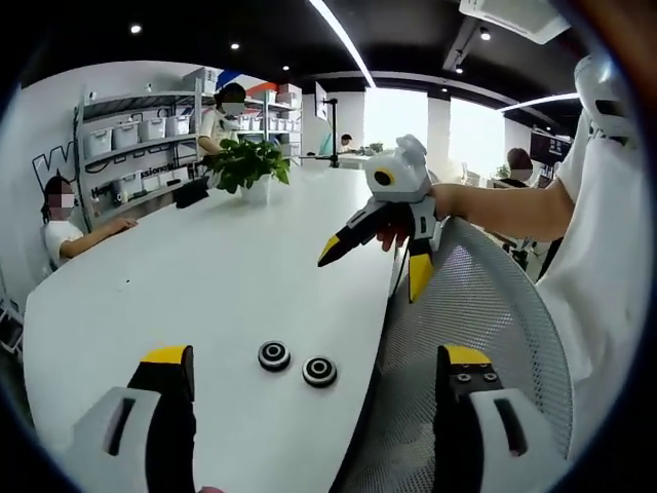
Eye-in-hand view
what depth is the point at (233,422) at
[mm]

179 mm

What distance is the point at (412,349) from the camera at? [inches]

10 in

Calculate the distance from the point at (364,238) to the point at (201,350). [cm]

30 cm

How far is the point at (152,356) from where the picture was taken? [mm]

73 mm

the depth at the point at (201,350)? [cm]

27 cm

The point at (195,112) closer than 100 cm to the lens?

No

